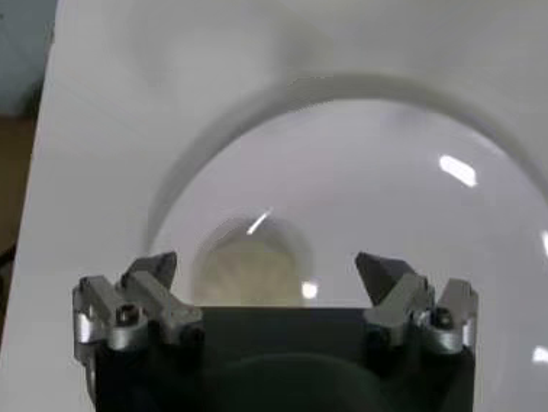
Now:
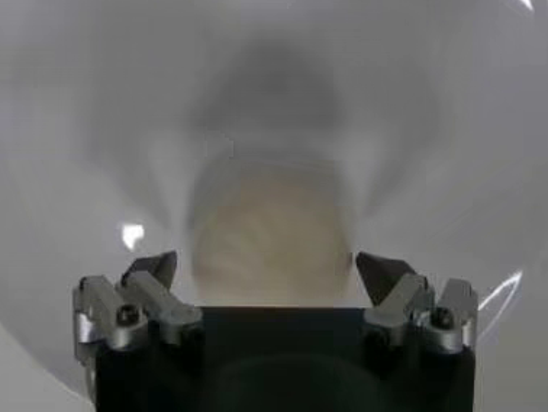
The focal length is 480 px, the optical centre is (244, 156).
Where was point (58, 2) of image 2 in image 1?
[234, 221]
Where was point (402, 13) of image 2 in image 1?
[468, 258]
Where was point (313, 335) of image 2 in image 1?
on the gripper
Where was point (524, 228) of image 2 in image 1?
out of view
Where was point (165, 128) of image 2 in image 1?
hidden
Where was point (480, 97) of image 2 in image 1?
[517, 326]
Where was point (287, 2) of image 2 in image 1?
[388, 239]
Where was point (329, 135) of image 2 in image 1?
hidden
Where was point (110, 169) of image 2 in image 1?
hidden
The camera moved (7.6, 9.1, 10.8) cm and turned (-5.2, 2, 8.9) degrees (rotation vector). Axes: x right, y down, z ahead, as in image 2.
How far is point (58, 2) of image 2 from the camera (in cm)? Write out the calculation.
Same point in image 1: (234, 221)
Lens distortion: small
Corrected for the turn = (234, 221) rotated by (5.2, -2, -8.9) degrees = (224, 179)
Shift in y = 179 − 2 = 177 px
Pixels from centre = 179 − 156 = 23 px
Depth = (focal length × move down − pixels from centre × move ahead) / shift = (480 × 9.1 − 23 × 10.8) / 177 = (4368 − 248.4) / 177 = 4119.6 / 177 = 23.3 cm
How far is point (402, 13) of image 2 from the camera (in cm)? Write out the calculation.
Same point in image 1: (468, 258)
Lens distortion: small
Corrected for the turn = (468, 258) rotated by (5.2, -2, -8.9) degrees = (455, 179)
Shift in y = 179 − 13 = 166 px
Pixels from centre = 179 − 156 = 23 px
Depth = (focal length × move down − pixels from centre × move ahead) / shift = (480 × 9.1 − 23 × 10.8) / 166 = (4368 − 248.4) / 166 = 4119.6 / 166 = 24.8 cm
